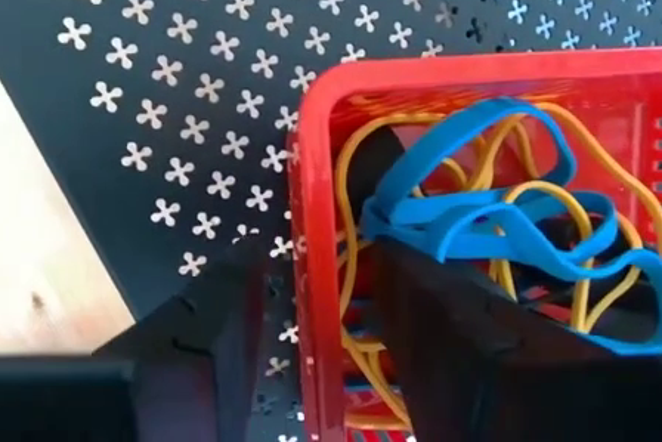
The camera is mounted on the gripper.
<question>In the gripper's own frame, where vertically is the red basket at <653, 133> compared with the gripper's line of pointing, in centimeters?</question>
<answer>1.4 cm up</answer>
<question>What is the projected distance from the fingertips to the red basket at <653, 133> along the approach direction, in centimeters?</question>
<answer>4.9 cm</answer>
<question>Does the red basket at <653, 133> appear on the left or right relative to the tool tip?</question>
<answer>right</answer>
